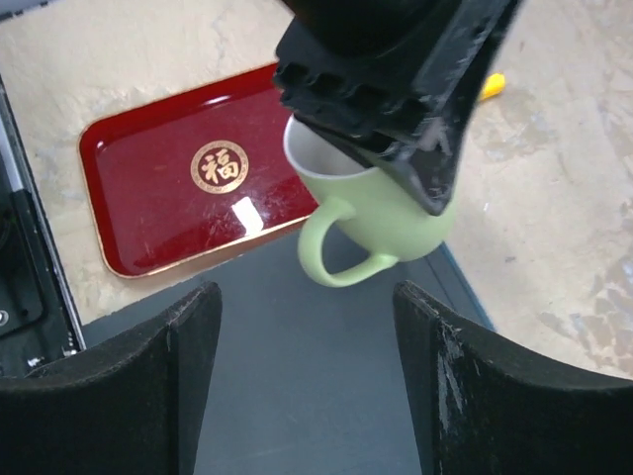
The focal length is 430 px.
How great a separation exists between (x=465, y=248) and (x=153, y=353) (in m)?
0.349

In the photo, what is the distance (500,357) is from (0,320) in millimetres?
418

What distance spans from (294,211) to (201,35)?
0.757ft

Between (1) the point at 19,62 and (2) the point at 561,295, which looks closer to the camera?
(2) the point at 561,295

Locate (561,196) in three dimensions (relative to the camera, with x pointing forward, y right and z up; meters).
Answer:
(0.406, 0.231, 0.039)

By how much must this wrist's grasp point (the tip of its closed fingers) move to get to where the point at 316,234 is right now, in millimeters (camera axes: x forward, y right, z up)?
(57, 3, 19)

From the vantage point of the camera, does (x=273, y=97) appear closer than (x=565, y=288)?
No

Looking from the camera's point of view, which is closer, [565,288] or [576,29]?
[565,288]

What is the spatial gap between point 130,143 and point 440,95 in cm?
36.7

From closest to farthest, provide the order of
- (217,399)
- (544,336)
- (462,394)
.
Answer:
(462,394)
(217,399)
(544,336)

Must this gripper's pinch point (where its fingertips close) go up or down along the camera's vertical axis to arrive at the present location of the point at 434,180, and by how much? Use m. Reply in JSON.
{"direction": "up", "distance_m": 0.044}

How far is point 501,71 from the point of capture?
0.449 meters

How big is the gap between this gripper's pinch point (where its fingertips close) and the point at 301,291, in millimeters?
189

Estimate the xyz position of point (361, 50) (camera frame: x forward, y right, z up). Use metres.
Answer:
(0.140, 0.014, 0.060)

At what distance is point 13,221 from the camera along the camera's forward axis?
388 mm

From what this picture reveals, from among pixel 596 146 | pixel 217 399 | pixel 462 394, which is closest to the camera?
pixel 462 394

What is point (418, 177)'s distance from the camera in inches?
7.26

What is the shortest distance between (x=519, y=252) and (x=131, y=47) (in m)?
0.447

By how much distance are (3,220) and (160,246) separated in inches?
5.63

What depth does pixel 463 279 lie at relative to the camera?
1.113 feet

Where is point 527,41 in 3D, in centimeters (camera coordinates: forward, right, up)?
(46.1, 22.5, 21.0)

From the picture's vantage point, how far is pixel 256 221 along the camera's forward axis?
1.298 ft

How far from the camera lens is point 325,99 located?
6.09 inches

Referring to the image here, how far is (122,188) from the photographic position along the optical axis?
408mm

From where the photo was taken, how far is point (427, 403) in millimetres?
106

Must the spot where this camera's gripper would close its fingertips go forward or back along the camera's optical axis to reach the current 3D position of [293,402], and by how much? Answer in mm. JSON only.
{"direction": "forward", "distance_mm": 162}

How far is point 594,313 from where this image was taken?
37.3 centimetres
